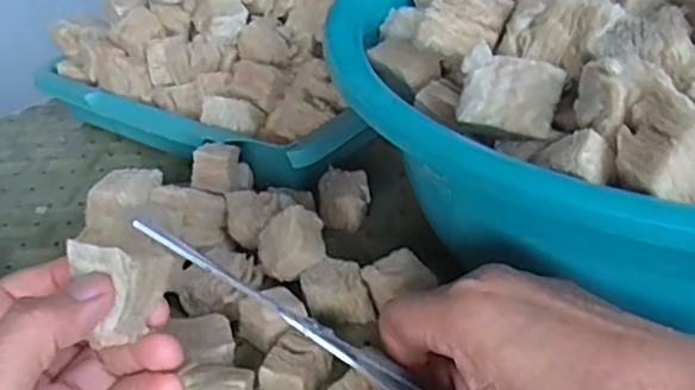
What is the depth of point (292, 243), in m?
0.335
